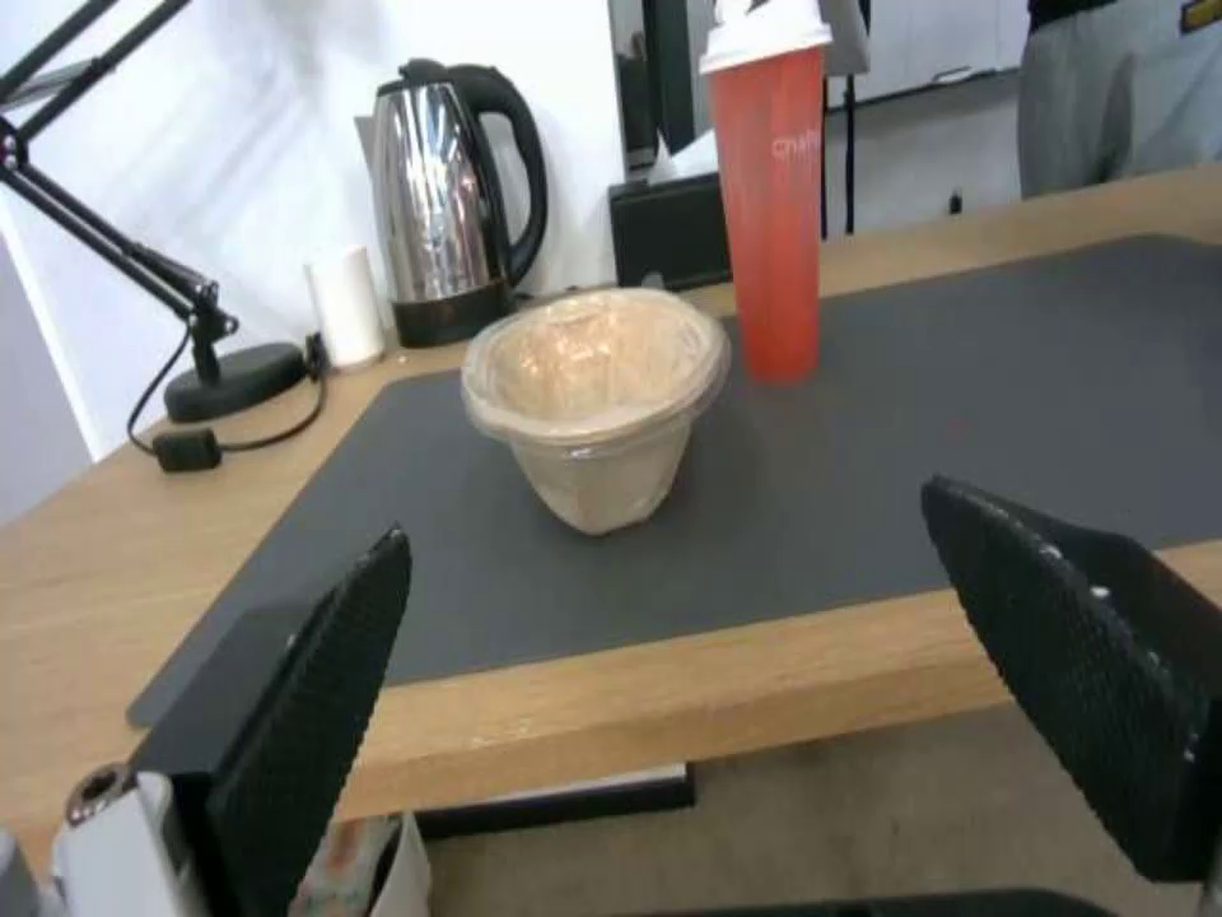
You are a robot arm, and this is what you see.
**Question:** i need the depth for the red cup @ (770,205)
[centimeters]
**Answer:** 43.1 cm

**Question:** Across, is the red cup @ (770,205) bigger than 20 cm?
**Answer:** No

